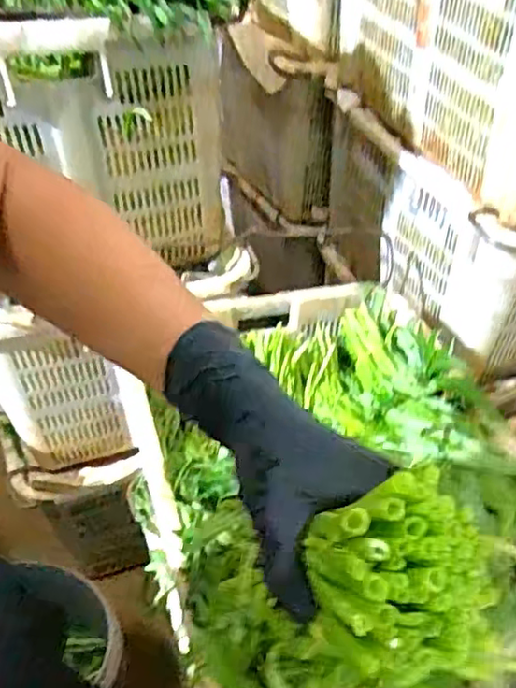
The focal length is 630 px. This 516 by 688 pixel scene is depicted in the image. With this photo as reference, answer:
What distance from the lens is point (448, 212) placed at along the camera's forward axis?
109.3cm

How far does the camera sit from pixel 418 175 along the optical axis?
3.871 feet

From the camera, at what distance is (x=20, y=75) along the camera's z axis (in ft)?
2.917

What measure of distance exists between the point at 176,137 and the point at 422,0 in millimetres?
466

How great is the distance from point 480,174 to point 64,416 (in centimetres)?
81.0

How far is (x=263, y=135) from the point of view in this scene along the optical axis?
5.490ft

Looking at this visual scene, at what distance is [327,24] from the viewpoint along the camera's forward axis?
1.403 metres

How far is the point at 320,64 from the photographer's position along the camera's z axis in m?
1.456

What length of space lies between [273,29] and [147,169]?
0.774 meters

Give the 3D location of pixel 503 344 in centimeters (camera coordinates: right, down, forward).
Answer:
(46.7, 1.0, 115.9)

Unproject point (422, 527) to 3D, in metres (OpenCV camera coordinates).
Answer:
(0.060, 0.068, 0.216)

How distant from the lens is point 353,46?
4.341ft

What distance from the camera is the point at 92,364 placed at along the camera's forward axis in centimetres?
110.0

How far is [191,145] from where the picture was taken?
39.92 inches

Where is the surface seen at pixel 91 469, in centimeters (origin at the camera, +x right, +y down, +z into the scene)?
(-31.0, 25.5, 123.2)
